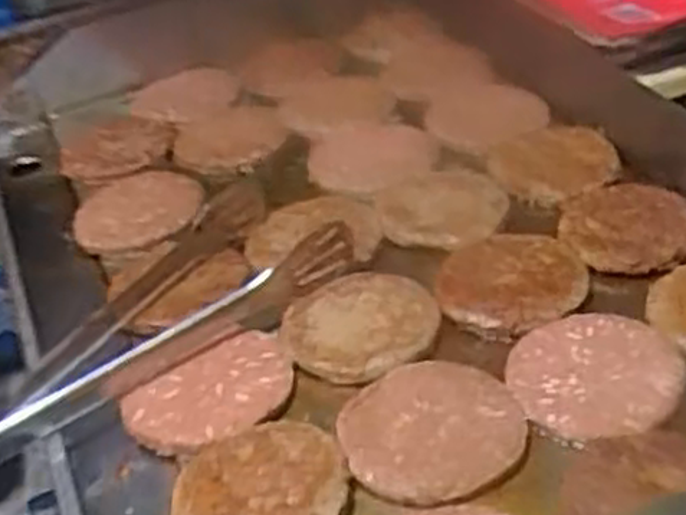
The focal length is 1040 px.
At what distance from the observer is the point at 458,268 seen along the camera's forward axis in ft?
2.322

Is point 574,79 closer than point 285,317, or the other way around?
point 285,317

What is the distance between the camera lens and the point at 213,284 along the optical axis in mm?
734

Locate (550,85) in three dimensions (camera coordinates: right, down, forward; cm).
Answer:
(17.9, -14.8, 88.5)

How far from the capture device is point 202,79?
0.989 metres

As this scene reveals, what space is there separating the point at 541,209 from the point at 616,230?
6.2 centimetres

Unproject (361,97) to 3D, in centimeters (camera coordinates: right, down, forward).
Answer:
(1.7, -14.2, 91.5)

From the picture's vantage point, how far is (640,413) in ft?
1.898

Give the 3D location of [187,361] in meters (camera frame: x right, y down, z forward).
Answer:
(-0.098, 0.066, 0.672)

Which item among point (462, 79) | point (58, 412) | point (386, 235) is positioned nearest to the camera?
point (58, 412)

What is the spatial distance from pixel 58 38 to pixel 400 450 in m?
0.578

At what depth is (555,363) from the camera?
2.038ft

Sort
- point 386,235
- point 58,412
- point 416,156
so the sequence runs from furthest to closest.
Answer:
point 416,156, point 386,235, point 58,412

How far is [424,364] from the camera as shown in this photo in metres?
0.638

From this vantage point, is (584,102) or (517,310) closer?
(517,310)

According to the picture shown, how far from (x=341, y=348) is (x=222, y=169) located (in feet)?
0.849

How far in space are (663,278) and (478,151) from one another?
0.206 metres

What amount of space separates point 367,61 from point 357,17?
0.211 ft

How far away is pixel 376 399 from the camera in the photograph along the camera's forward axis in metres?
0.619

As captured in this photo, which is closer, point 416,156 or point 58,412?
point 58,412

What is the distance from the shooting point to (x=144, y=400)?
2.130ft

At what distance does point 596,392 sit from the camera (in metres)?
0.597

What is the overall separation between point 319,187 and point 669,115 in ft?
0.913
